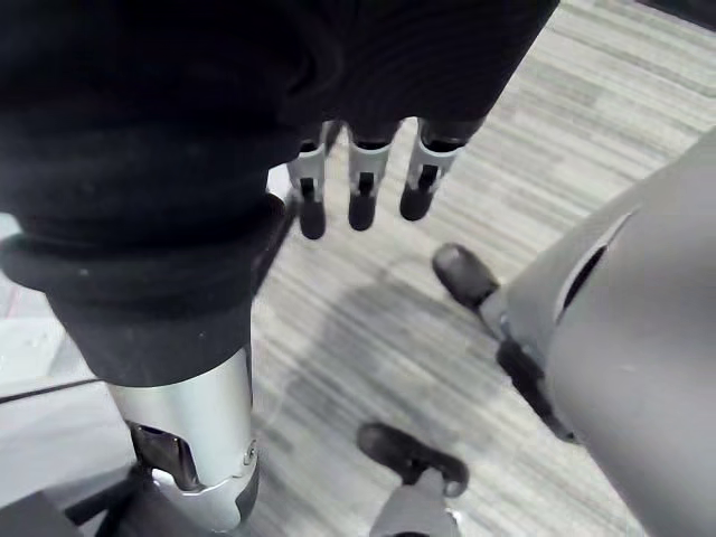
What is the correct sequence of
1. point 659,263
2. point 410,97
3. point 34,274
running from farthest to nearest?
point 659,263 > point 410,97 > point 34,274

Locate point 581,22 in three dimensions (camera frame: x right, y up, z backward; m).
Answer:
(0.378, 0.418, -0.545)

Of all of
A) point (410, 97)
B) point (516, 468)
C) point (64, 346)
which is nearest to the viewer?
point (410, 97)

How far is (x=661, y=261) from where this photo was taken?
0.290 ft

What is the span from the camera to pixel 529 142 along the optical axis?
1.804 feet

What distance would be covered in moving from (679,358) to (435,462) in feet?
1.81

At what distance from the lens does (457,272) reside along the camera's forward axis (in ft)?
1.78

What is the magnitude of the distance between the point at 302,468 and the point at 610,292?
64.2cm

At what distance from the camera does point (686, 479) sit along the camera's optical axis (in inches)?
3.02

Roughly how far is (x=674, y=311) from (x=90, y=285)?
0.12 metres

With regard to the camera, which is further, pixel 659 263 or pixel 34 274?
pixel 659 263

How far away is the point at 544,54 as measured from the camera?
1.821 feet

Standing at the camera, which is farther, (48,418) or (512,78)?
(512,78)

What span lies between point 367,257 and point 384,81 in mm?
548

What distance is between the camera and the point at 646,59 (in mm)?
519

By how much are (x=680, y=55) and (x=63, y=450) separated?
1095mm

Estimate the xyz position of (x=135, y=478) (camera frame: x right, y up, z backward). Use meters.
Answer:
(-0.412, -0.385, -0.657)

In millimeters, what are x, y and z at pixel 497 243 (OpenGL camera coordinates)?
(243, 60, -554)

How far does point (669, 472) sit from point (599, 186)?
0.57 meters

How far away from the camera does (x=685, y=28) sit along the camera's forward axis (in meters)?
0.51

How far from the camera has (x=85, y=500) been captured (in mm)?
574

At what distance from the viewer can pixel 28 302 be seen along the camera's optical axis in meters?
0.33

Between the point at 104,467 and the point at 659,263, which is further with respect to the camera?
the point at 104,467
